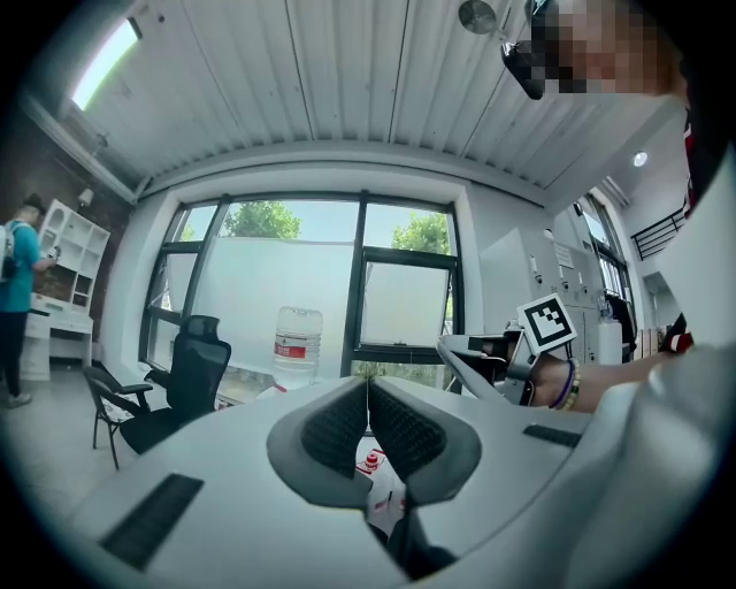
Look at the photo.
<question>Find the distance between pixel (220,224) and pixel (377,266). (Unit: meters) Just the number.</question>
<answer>2.03</answer>
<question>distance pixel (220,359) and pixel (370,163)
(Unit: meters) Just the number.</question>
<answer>2.09</answer>
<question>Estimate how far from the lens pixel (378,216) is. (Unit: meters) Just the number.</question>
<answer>1.79</answer>
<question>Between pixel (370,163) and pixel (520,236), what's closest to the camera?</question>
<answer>pixel (520,236)</answer>
